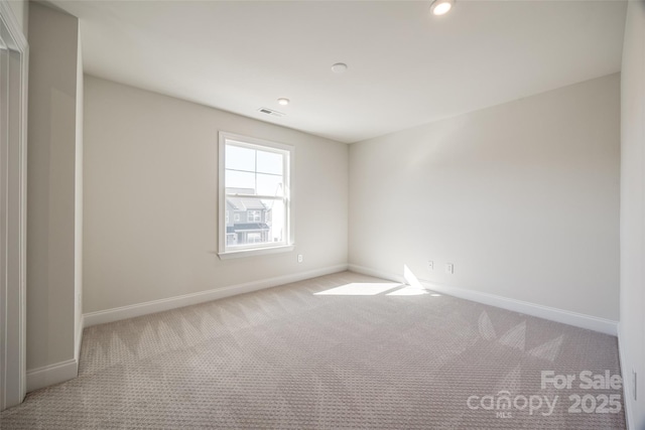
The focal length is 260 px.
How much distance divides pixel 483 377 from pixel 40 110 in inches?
135

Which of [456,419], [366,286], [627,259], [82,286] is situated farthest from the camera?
[366,286]

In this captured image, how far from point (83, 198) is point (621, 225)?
15.8 ft

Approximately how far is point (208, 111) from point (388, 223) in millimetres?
3090

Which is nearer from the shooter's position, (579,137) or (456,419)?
(456,419)

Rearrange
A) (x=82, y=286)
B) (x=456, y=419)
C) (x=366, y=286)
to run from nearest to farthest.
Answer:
(x=456, y=419)
(x=82, y=286)
(x=366, y=286)

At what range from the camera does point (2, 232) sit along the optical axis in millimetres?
1448

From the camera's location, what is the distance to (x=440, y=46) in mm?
2027

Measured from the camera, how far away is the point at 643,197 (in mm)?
1154

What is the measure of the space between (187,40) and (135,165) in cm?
146

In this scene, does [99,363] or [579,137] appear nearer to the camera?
[99,363]

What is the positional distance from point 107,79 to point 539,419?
4323mm

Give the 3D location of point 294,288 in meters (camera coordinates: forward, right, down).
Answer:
(3.85, -0.41, 1.09)

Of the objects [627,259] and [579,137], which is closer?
[627,259]

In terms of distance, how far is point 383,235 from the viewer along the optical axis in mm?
4406

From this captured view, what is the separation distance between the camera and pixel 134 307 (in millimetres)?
2742

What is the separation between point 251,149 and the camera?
12.3 feet

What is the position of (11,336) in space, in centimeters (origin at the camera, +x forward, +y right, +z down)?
(150, -179, 70)

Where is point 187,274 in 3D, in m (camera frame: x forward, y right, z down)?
(3.12, -1.61, 0.71)

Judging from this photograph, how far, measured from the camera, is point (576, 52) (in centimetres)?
210

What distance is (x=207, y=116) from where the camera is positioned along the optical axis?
3.26m

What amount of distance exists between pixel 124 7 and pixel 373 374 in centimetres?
299

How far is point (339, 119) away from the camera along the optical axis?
3650 millimetres
